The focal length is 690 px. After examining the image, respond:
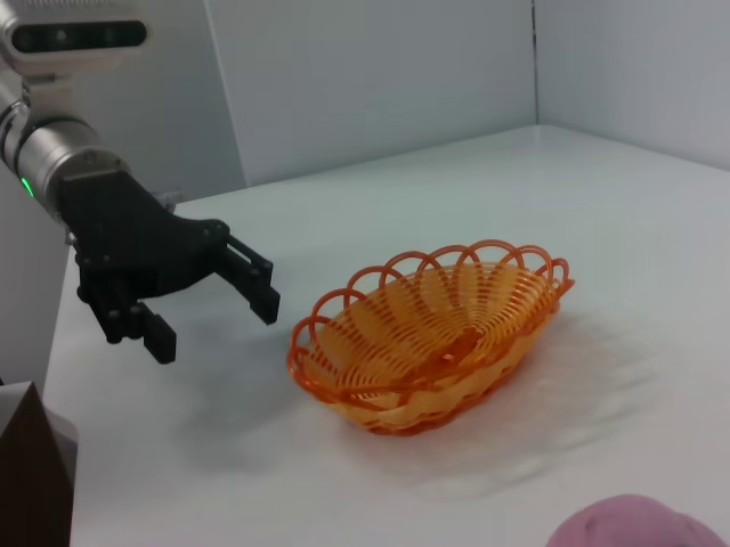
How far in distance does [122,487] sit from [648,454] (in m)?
0.235

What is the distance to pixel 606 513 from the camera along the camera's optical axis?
0.711 feet

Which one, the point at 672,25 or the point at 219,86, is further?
the point at 219,86

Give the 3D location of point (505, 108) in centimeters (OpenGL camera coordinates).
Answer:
(17.2, 21.4, -89.1)

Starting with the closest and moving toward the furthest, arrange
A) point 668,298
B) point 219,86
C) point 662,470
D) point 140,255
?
point 662,470 → point 140,255 → point 668,298 → point 219,86

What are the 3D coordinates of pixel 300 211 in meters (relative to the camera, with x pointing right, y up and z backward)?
(-0.073, 0.065, -0.699)

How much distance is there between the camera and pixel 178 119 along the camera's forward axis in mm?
893

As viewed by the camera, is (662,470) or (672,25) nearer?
(662,470)

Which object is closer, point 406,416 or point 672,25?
point 406,416

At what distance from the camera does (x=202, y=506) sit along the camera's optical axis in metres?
0.303

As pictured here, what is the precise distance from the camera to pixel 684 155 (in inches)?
26.45

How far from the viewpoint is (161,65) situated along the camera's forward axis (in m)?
0.865

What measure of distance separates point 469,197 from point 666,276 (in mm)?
248

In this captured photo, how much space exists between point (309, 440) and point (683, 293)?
0.799 feet

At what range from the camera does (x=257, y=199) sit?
76.6cm

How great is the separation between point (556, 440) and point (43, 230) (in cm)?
80.9

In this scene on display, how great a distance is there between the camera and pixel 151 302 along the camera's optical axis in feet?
1.739

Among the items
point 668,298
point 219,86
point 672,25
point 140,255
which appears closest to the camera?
point 140,255

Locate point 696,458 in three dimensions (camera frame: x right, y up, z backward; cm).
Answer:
(13.3, -7.5, -28.5)

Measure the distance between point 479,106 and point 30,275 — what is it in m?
0.634

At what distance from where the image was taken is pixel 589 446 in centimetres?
30.2

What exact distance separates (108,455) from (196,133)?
0.628 meters

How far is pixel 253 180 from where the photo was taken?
826mm
